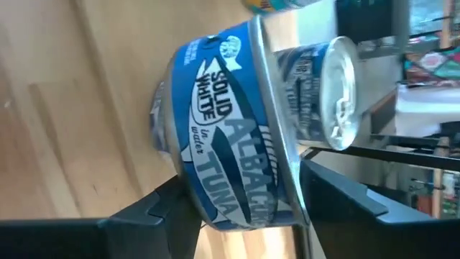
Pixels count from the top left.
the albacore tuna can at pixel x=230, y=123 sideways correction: left: 1.2 cm
